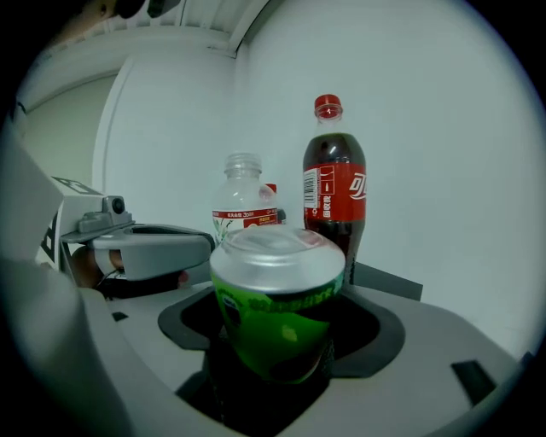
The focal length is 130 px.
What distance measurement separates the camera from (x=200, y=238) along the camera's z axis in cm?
10.1

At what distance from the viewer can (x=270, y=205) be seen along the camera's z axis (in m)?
0.126

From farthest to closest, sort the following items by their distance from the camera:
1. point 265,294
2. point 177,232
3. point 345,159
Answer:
point 177,232
point 345,159
point 265,294

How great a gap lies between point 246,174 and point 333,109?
112mm

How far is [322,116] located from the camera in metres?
0.111

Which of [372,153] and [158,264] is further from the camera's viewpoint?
[372,153]

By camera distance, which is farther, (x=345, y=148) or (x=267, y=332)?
(x=345, y=148)

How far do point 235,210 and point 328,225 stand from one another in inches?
3.17

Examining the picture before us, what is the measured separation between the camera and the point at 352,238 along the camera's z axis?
0.363 feet

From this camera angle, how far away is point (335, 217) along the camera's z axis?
0.326 feet

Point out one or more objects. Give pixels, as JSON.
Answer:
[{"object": "green can", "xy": [277, 298]}]

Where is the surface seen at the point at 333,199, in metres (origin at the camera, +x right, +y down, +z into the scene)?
(0.047, -0.016, 0.098)

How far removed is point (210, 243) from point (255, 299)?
0.073 m

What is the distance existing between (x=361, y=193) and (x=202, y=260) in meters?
0.148

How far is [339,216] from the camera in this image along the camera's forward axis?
0.322 feet

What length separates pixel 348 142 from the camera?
9.2cm

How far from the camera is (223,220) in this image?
11.6cm

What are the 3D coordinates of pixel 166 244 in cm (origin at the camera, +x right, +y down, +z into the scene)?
(-8.1, 1.9, 7.9)
